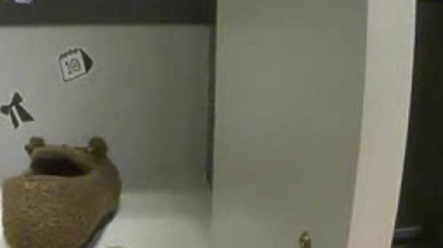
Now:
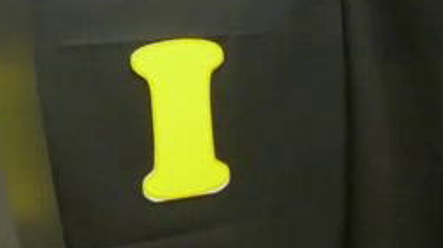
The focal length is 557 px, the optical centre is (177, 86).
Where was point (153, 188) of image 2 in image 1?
hidden
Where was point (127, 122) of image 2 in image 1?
hidden
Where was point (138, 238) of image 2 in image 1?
hidden
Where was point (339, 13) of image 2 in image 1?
out of view
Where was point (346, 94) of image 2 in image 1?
out of view
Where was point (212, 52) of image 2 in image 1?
hidden
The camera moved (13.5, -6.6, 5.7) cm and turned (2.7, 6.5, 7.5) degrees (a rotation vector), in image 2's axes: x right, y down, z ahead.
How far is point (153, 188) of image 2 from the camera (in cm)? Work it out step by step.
Match in image 1: hidden, so can't triangulate
Depth ~ 99.1 cm
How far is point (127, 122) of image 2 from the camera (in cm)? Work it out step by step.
Match in image 1: hidden, so can't triangulate
Depth ~ 96.9 cm
